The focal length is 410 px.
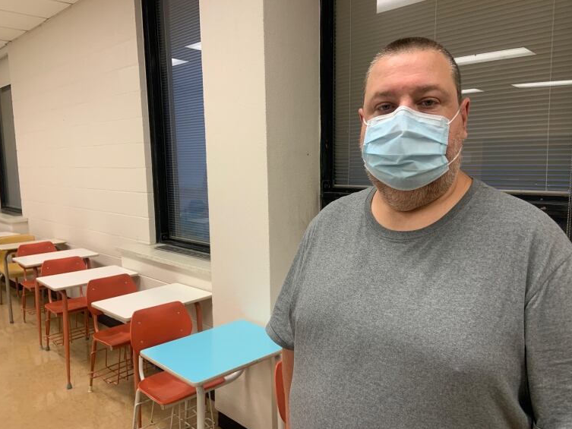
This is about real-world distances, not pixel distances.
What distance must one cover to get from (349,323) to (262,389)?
1.57m

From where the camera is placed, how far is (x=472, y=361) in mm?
707

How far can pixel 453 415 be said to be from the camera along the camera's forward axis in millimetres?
733

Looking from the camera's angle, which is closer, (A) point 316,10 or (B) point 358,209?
(B) point 358,209

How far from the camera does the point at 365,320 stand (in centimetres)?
83

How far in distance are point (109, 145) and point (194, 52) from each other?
49.2 inches

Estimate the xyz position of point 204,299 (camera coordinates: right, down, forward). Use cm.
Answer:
(-54, 57, 277)

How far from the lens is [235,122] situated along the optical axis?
2.19m

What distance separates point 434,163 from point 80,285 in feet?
9.81

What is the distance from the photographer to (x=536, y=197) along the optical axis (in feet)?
5.57

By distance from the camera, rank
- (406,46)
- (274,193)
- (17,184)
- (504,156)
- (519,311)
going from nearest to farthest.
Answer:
1. (519,311)
2. (406,46)
3. (504,156)
4. (274,193)
5. (17,184)

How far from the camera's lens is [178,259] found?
307cm

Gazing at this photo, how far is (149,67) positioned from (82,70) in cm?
102

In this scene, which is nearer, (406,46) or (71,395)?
(406,46)

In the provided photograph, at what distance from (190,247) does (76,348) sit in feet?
4.76

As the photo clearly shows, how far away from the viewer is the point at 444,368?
73cm

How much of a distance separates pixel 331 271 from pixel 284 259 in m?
1.27

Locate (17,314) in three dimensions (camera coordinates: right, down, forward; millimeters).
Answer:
(-2979, 1111, 4594)

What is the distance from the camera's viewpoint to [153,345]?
2.29 metres

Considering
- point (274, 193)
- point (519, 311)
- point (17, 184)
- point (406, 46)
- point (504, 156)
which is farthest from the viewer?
point (17, 184)

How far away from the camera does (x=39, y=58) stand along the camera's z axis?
460 cm

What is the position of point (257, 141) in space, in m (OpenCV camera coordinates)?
(-0.14, -0.37, 2.08)

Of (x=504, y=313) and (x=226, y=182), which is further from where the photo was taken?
(x=226, y=182)
